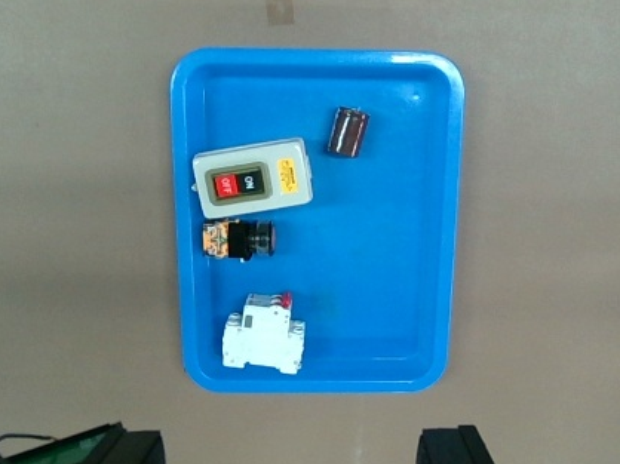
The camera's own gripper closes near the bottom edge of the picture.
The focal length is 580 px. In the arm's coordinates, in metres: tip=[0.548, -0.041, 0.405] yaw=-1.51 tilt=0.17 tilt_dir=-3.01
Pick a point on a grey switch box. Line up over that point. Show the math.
Grey switch box: at (254, 175)
Spot straight below the gripper: (311, 197)
Offset right in the picture ≈ -0.048 m
Offset up in the picture ≈ 0.031 m
Picture right, in the arm's axes = (cos(yaw), sin(yaw)) = (cos(-1.51), sin(-1.51)) = (0.061, -0.998)
Picture up, in the arm's axes = (-sin(yaw), cos(yaw)) = (0.998, 0.061)
Move = offset right × picture right + offset up × picture up = -0.048 × (0.061, -0.998) + 0.031 × (0.998, 0.061) = (0.028, 0.050) m
New position = tip + move = (0.548, -0.041) + (0.028, 0.050) = (0.576, 0.009) m
Distance to move = √(0.028² + 0.050²) = 0.057 m
Already lined up (within 0.02 m)? 0.057 ≥ 0.02, so no
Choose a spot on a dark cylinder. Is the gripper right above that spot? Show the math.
Dark cylinder: at (352, 132)
Spot straight below the gripper: (311, 197)
Offset right in the picture ≈ 0.039 m
Offset up in the picture ≈ 0.063 m
Picture right, in the arm's axes = (cos(yaw), sin(yaw)) = (cos(-1.51), sin(-1.51)) = (0.061, -0.998)
Picture up, in the arm's axes = (-sin(yaw), cos(yaw)) = (0.998, 0.061)
Move = offset right × picture right + offset up × picture up = 0.039 × (0.061, -0.998) + 0.063 × (0.998, 0.061) = (0.065, -0.035) m
New position = tip + move = (0.548, -0.041) + (0.065, -0.035) = (0.613, -0.076) m
Distance to move = √(0.065² + (-0.035)²) = 0.074 m
Lined up (within 0.02 m)? 0.074 ≥ 0.02, so no
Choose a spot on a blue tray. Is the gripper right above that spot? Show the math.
Blue tray: at (436, 251)
Spot straight below the gripper: (311, 197)
Offset right in the picture ≈ 0.121 m
Offset up in the picture ≈ -0.053 m
Picture right, in the arm's axes = (cos(yaw), sin(yaw)) = (cos(-1.51), sin(-1.51)) = (0.061, -0.998)
Picture up, in the arm's axes = (-sin(yaw), cos(yaw)) = (0.998, 0.061)
Move = offset right × picture right + offset up × picture up = 0.121 × (0.061, -0.998) + (-0.053) × (0.998, 0.061) = (-0.046, -0.124) m
New position = tip + move = (0.548, -0.041) + (-0.046, -0.124) = (0.502, -0.165) m
Distance to move = √((-0.046)² + (-0.124)²) = 0.132 m
Lined up (within 0.02 m)? 0.132 ≥ 0.02, so no
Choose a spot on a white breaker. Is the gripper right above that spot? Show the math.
White breaker: at (263, 335)
Spot straight below the gripper: (311, 197)
Offset right in the picture ≈ -0.050 m
Offset up in the picture ≈ -0.127 m
Picture right, in the arm's axes = (cos(yaw), sin(yaw)) = (cos(-1.51), sin(-1.51)) = (0.061, -0.998)
Picture up, in the arm's axes = (-sin(yaw), cos(yaw)) = (0.998, 0.061)
Move = offset right × picture right + offset up × picture up = -0.050 × (0.061, -0.998) + (-0.127) × (0.998, 0.061) = (-0.130, 0.042) m
New position = tip + move = (0.548, -0.041) + (-0.130, 0.042) = (0.418, 0.001) m
Distance to move = √((-0.130)² + 0.042²) = 0.137 m
Lined up (within 0.02 m)? 0.137 ≥ 0.02, so no
